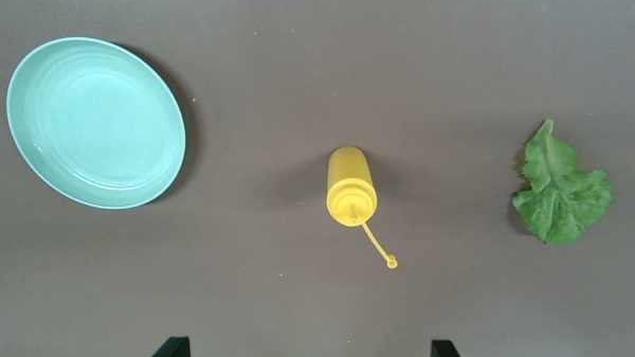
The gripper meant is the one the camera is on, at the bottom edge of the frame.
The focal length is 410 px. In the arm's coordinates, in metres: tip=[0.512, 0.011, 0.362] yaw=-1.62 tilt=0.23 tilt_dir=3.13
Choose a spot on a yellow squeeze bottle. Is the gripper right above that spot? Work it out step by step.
Yellow squeeze bottle: pixel (351, 193)
Where the gripper would land: (326, 147)
Error right in the picture: about 0.026 m
Error up in the picture: about -0.010 m
Picture right, in the arm's axes = (cos(yaw), sin(yaw)) = (cos(-1.62), sin(-1.62)) = (-0.049, -0.999)
Picture up, in the arm's axes = (-sin(yaw), cos(yaw)) = (0.999, -0.049)
Move = error right * picture right + error up * picture up = 0.026 * (-0.049, -0.999) + (-0.010) * (0.999, -0.049) = (-0.011, -0.025) m
Target = tip + move = (0.512, 0.011) + (-0.011, -0.025) = (0.501, -0.014) m
Distance to move = sqrt((-0.011)^2 + (-0.025)^2) = 0.027 m
Lined up (within 0.02 m)? 0.027 >= 0.02, so no
